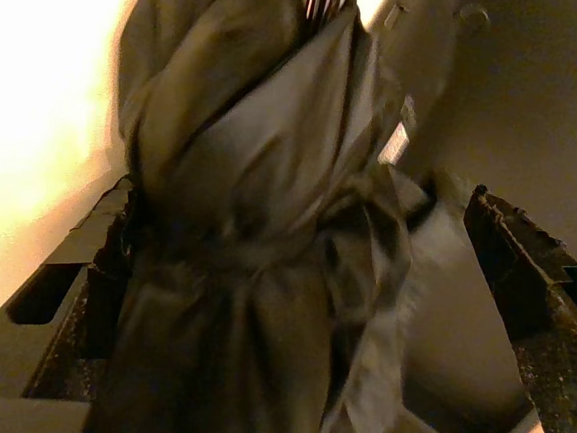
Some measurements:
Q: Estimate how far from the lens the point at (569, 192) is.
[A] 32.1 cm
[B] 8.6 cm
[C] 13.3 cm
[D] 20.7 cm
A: [A]
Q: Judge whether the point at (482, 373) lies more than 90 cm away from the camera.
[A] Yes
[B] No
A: [B]
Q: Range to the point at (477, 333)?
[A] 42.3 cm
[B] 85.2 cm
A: [A]
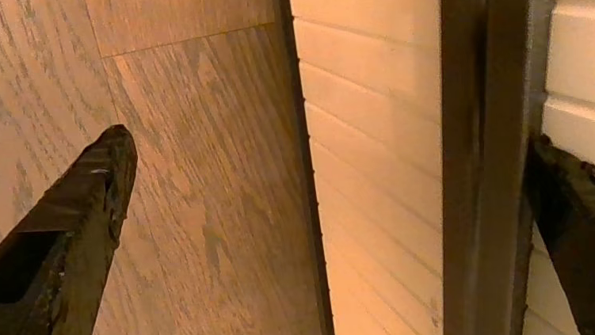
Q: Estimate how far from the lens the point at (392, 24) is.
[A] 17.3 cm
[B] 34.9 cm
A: [A]
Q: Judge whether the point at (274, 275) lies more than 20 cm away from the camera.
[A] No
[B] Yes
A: [B]
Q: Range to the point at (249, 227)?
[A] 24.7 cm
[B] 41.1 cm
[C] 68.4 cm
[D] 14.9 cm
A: [B]
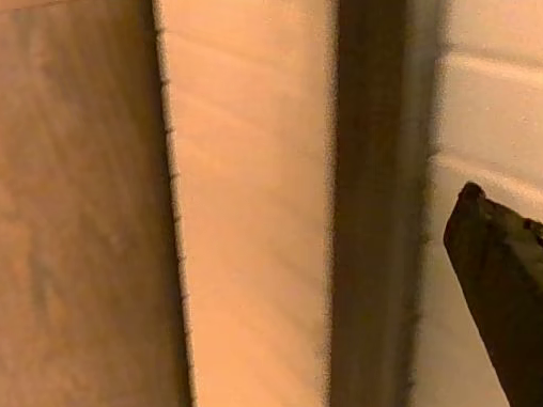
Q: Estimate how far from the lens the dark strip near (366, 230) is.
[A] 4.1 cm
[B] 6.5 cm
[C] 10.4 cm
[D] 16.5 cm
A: [D]
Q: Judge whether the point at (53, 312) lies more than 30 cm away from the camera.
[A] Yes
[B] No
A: [A]
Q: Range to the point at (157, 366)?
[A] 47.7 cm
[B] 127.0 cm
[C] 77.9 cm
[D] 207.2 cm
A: [A]
